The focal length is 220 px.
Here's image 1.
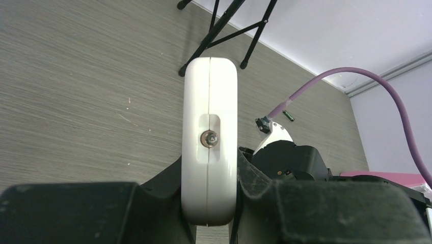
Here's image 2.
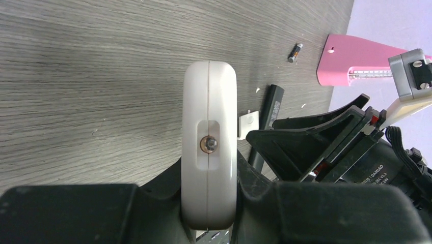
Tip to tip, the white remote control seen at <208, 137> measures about 5.9 cm.
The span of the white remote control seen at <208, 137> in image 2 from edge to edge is 1.9 cm.
